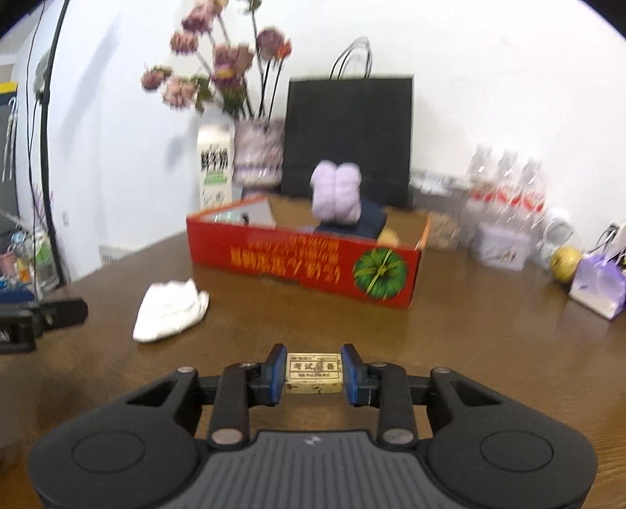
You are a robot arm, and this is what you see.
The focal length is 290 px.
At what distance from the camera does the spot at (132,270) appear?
approximately 395 millimetres
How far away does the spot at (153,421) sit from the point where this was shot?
approximately 56 millimetres
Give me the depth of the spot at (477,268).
approximately 439 millimetres
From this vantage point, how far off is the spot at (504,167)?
approximately 486 millimetres
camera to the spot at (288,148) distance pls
approximately 541 millimetres
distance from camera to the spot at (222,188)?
approximately 580 millimetres
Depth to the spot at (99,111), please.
approximately 782 millimetres
